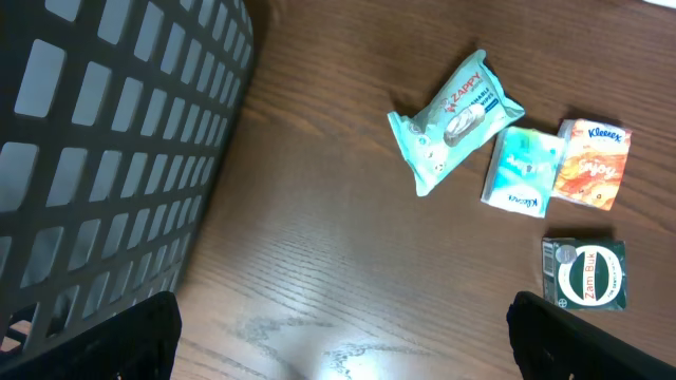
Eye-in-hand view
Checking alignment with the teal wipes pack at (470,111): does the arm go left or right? Right.
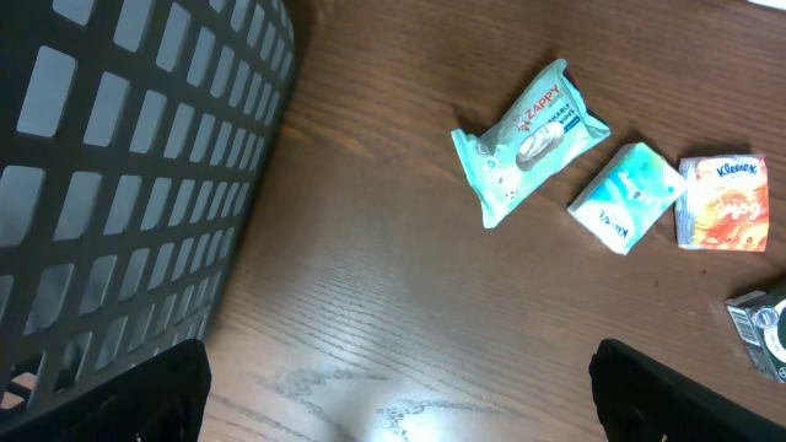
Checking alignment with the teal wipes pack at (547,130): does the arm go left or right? Right.
